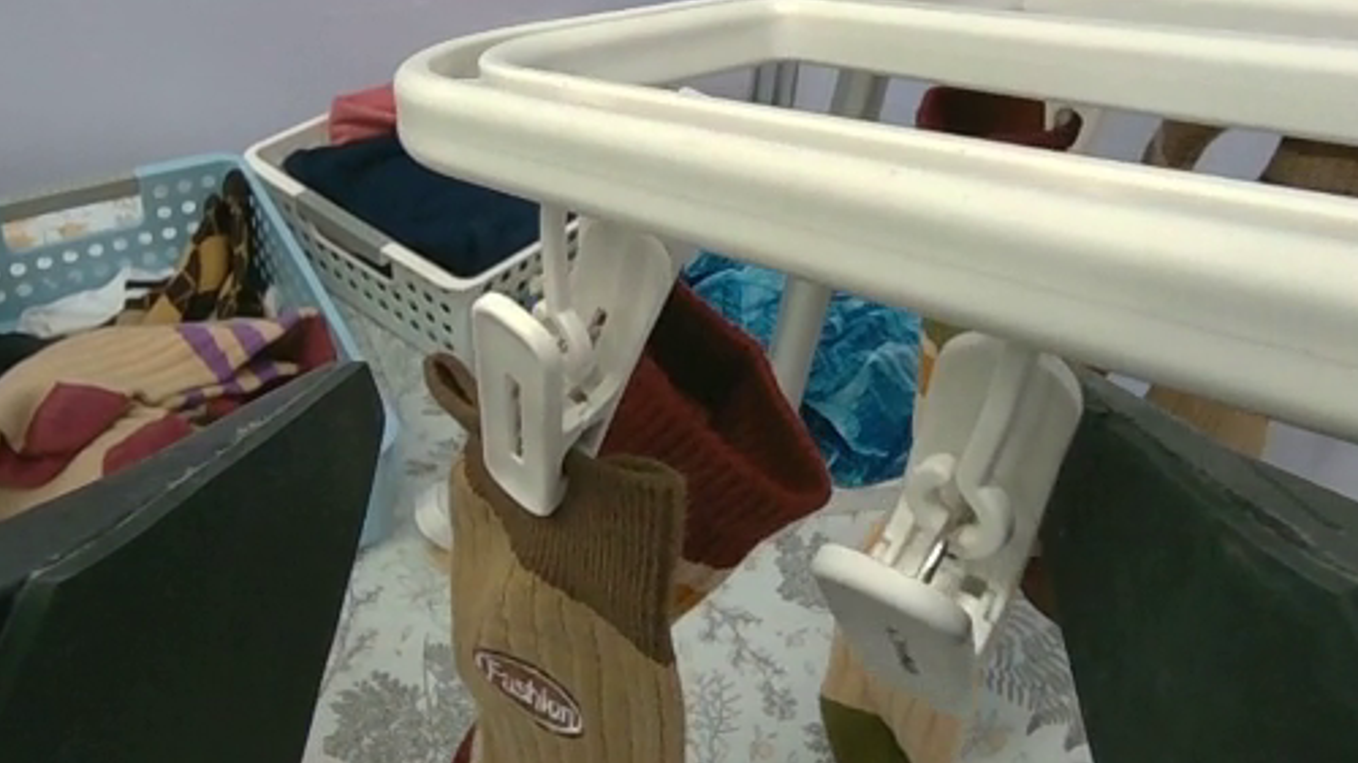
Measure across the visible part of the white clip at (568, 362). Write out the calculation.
Physical span ~ 2.4 cm
Opposite edges: (474, 319), (622, 388)
Span in pixels = sqrt((622 - 474)**2 + (388 - 319)**2) = 163 px
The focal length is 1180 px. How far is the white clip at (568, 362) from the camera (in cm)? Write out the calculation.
Depth = focal length * physical span / span in pixels = 1180 * 2.4 / 163 = 17.4 cm
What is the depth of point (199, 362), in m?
0.622
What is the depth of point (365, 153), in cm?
79.9
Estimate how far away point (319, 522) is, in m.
0.127
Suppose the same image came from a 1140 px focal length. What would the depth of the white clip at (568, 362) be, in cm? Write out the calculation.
Depth = focal length * physical span / span in pixels = 1140 * 2.4 / 163 = 16.8 cm
